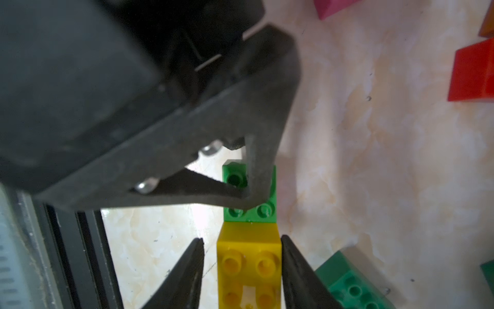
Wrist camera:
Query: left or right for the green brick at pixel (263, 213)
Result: right
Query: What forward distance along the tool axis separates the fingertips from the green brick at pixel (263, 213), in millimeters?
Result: 11 mm
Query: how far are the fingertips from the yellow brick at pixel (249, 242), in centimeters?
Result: 1.6 cm
